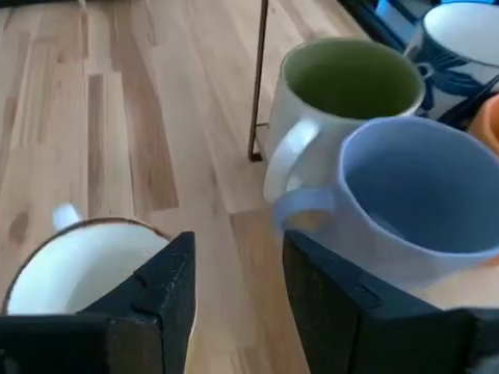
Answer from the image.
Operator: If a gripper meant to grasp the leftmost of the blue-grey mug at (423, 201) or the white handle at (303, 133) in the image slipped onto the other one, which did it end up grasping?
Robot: the blue-grey mug
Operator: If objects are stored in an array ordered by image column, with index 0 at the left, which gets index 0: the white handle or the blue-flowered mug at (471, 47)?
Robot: the white handle
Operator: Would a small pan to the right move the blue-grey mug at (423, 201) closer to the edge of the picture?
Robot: no
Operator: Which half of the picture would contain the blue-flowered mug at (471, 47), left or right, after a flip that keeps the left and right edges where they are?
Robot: right
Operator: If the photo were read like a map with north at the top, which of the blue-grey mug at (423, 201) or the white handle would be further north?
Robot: the white handle
